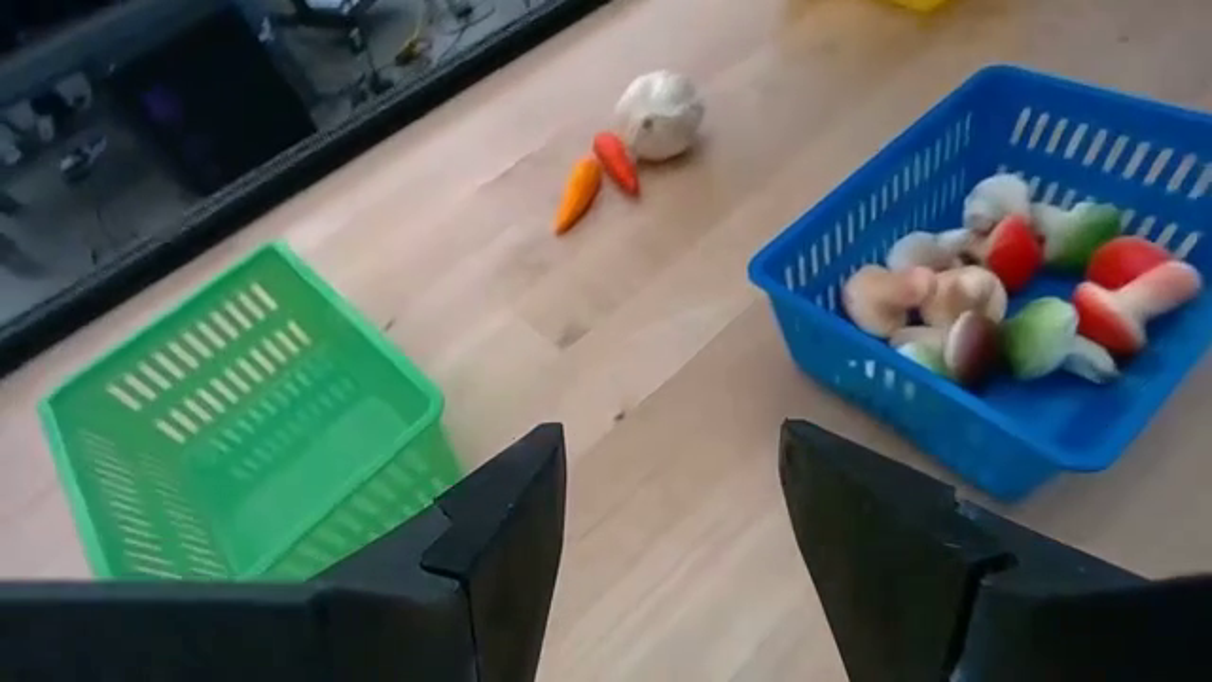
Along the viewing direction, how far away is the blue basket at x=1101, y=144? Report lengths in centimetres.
23 centimetres

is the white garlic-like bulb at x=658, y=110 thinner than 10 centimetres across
Yes

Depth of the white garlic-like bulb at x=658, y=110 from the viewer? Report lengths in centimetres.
32 centimetres

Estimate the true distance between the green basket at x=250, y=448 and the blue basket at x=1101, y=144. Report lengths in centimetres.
38 centimetres

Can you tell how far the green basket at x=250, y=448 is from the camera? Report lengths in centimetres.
28 centimetres

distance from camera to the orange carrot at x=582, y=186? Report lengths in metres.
0.33 metres

